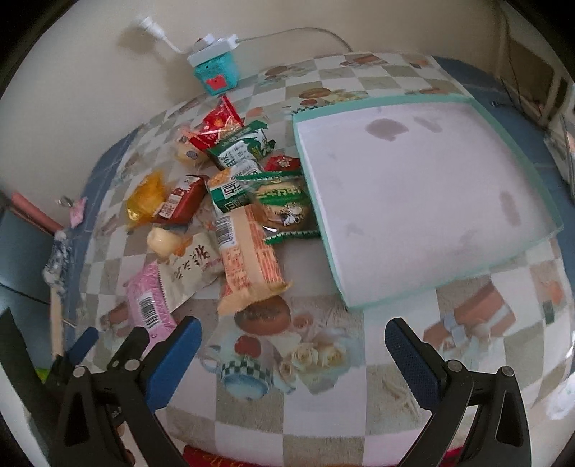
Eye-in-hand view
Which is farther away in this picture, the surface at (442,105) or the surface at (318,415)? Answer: The surface at (442,105).
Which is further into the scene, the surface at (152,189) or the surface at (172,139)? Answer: The surface at (172,139).
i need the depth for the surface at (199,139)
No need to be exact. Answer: 22 cm.
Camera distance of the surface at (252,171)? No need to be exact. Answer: 22 cm.
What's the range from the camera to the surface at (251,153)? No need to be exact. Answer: 25 cm.
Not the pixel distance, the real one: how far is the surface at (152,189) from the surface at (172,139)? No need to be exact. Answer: 20 cm.
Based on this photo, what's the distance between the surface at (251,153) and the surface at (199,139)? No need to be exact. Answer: 7 cm.
